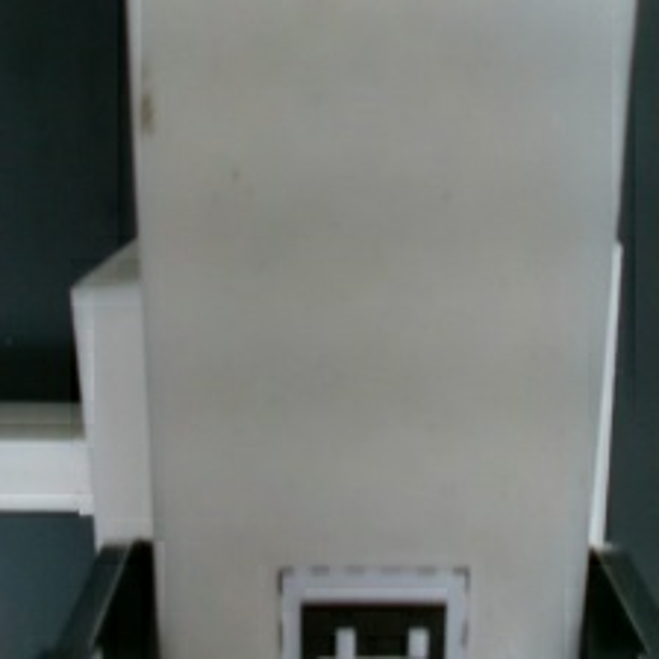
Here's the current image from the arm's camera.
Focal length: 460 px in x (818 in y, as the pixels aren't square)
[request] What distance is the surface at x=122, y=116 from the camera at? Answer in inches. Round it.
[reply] About 9 in from the camera.
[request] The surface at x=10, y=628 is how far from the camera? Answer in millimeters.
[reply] Roughly 262 mm.
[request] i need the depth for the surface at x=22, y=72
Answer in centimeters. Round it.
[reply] I'd estimate 22 cm.
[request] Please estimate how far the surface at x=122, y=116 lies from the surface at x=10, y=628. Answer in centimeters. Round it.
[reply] They're about 18 cm apart.
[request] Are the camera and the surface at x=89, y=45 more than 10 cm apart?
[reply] Yep.
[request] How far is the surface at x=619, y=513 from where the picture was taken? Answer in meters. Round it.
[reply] Estimated at 0.26 m.
